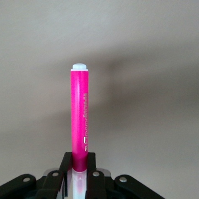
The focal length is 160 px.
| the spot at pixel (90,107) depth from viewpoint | 0.288 meters |
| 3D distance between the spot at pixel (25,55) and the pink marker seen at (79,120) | 0.175 meters |
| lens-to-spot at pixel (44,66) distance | 0.257 meters |
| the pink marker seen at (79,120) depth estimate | 0.137 meters |
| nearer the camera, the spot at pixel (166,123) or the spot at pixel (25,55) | the spot at pixel (25,55) |
